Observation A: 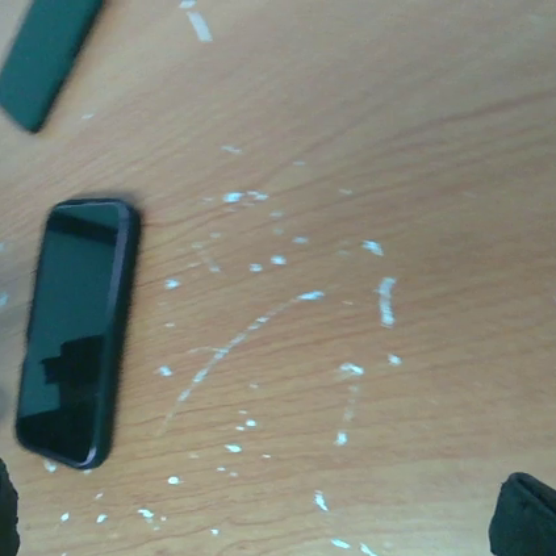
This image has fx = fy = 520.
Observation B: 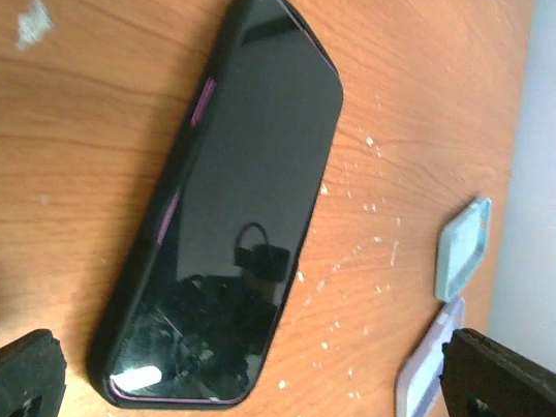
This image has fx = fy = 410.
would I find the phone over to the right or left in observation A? left
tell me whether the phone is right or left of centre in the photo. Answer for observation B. left
